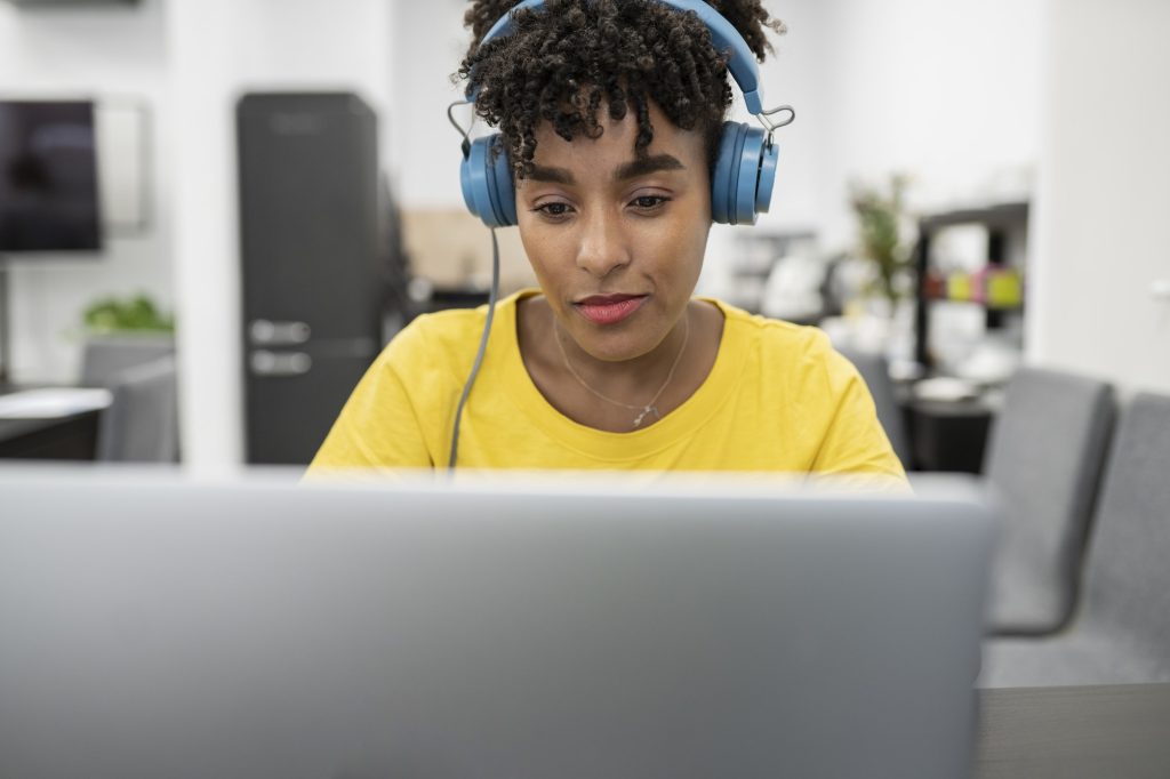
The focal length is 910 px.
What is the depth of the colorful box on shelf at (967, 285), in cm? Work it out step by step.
Opposite edges: (924, 284), (1023, 289)
Actual size ~ 32.6 cm
Size in the image = sqrt((1023 - 924)**2 + (289 - 284)**2) = 99 px
Depth = focal length * actual size / size in the image = 910 * 32.6 / 99 = 299.7 cm
